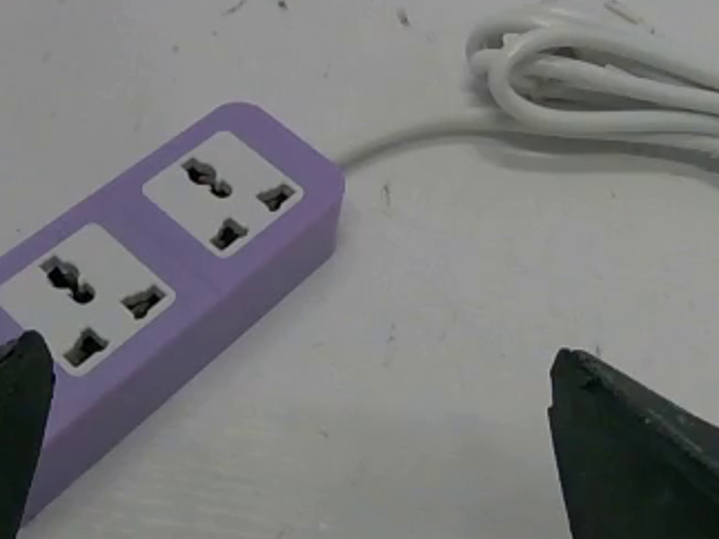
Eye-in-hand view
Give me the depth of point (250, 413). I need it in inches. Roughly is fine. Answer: 9 in.
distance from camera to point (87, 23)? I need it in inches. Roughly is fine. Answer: 12 in.
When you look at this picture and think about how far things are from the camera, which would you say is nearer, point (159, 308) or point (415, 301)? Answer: Point (159, 308).
